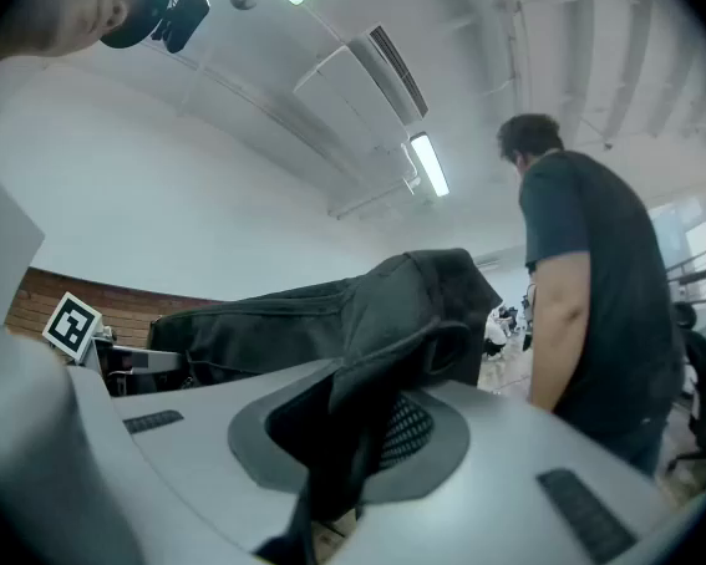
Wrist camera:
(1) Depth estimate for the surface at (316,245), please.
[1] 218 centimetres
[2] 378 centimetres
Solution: 1
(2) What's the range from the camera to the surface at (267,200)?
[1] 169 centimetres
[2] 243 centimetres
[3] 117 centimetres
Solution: 1
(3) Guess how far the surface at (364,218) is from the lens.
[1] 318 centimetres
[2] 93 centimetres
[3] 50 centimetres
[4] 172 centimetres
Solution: 1
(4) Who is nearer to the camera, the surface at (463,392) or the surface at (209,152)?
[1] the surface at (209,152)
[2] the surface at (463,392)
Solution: 2
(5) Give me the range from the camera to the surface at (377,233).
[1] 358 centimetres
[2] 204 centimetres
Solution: 1
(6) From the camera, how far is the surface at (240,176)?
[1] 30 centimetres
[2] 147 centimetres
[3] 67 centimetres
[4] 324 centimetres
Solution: 2
